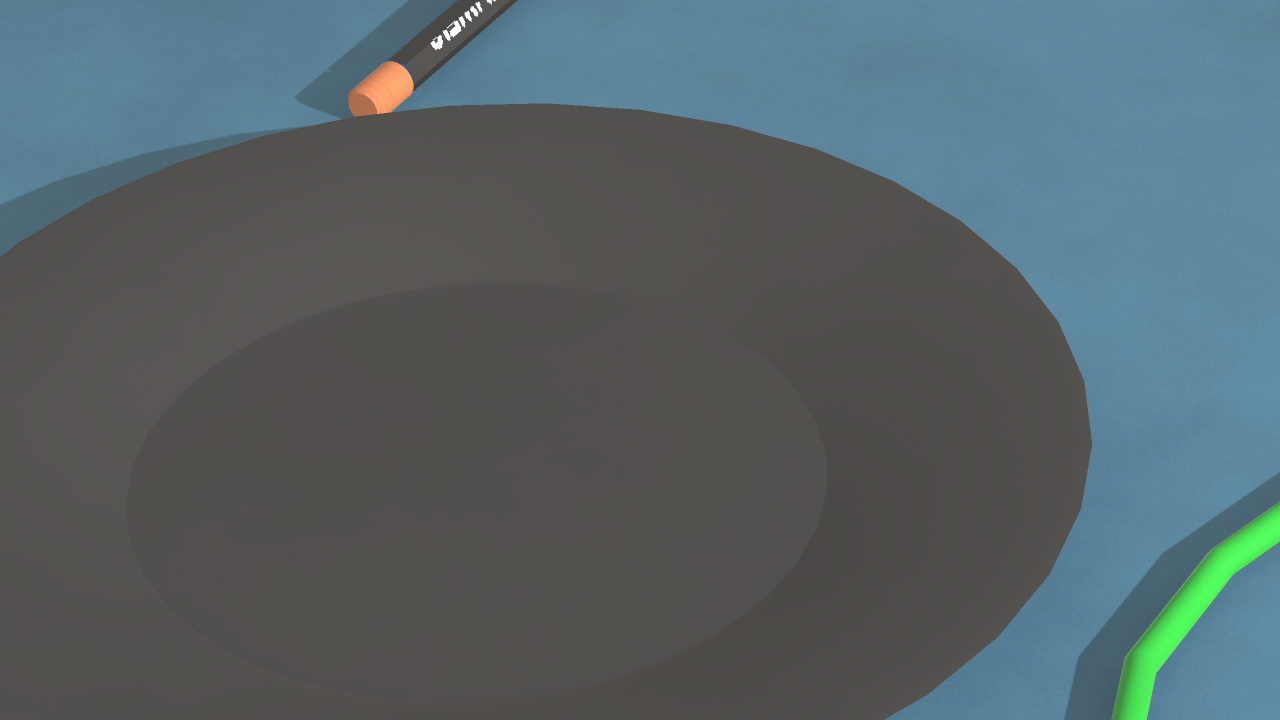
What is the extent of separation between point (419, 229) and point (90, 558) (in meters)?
0.12

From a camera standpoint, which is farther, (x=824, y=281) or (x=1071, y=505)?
(x=824, y=281)

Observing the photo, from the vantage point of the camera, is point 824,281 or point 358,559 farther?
point 824,281

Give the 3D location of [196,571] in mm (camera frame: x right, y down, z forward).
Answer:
(-84, 40, 788)

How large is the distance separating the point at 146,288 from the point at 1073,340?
19.1 cm

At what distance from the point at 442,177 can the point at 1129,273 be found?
0.483ft

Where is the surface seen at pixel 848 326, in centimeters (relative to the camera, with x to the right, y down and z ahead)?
(4.2, -0.7, 83.8)

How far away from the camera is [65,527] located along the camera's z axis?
79.5 centimetres

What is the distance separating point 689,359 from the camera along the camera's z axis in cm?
84.0

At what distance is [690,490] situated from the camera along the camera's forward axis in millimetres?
804

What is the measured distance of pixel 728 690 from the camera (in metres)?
0.74

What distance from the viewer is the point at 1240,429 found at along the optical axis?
821 mm

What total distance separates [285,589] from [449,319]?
0.09 meters

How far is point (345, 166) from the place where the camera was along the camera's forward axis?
0.89m

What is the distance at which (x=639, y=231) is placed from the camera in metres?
0.87

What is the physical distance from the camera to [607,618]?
0.77 meters

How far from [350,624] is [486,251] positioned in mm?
123

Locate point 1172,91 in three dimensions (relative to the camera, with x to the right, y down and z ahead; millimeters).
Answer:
(119, -60, 927)

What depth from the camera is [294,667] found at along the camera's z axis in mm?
763

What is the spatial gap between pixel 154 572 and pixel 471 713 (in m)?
0.08
